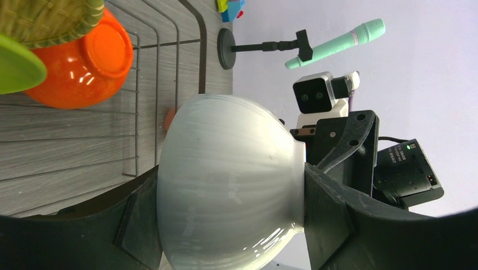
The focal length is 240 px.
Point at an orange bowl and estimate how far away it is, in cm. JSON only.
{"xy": [88, 63], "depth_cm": 19.7}
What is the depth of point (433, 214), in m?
0.67
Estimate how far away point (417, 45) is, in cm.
63.5
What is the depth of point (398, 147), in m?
0.27
